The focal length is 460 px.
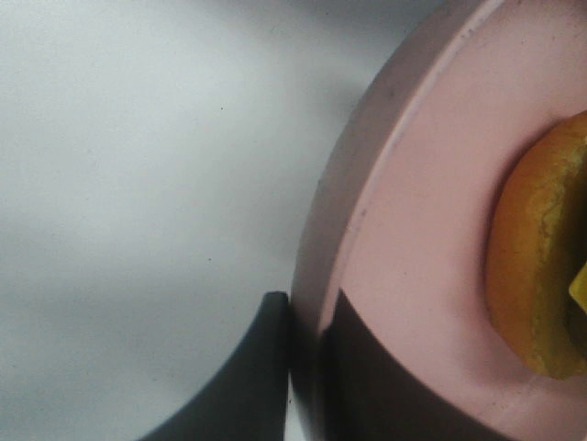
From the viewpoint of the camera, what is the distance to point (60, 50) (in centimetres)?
18.6

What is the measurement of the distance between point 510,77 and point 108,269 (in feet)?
0.582

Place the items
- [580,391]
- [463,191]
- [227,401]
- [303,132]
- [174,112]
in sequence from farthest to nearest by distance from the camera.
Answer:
[303,132], [174,112], [580,391], [463,191], [227,401]

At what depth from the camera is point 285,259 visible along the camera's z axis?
0.265 meters

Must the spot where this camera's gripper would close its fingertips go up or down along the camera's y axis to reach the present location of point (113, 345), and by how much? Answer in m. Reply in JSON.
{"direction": "down", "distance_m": 0.028}

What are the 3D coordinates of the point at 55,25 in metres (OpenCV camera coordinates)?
(-0.095, -0.071, 0.184)

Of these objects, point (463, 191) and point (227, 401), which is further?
point (463, 191)

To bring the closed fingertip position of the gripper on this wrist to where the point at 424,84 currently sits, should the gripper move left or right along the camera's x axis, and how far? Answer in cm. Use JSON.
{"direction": "right", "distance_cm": 1.9}

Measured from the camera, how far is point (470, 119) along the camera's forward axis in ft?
0.449

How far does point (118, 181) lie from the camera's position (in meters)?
0.206

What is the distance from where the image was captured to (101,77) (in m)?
0.196

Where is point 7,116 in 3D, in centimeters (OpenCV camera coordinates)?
(-11.1, -3.4, 18.0)

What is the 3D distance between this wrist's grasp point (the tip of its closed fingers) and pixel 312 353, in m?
0.024

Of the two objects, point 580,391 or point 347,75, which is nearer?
point 580,391

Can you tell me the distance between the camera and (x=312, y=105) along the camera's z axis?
0.259m

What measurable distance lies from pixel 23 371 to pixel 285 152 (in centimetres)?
16.1

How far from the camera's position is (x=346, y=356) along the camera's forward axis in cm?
8.4

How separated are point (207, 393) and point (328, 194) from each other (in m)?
0.049

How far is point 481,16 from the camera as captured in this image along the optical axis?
8.5 cm

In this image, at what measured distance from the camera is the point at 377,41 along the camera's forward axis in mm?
278

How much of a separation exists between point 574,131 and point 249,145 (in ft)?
0.478

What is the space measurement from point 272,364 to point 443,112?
8.4 cm

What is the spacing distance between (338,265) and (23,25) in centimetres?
16.4

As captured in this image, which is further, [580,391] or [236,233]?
[236,233]

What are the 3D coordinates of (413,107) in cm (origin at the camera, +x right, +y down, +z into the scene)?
(2.2, -1.8, 8.6)

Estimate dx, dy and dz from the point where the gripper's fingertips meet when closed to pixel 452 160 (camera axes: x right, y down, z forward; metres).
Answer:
(0.044, -0.052, 0.025)

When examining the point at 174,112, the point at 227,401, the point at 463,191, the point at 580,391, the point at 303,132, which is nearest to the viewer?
the point at 227,401
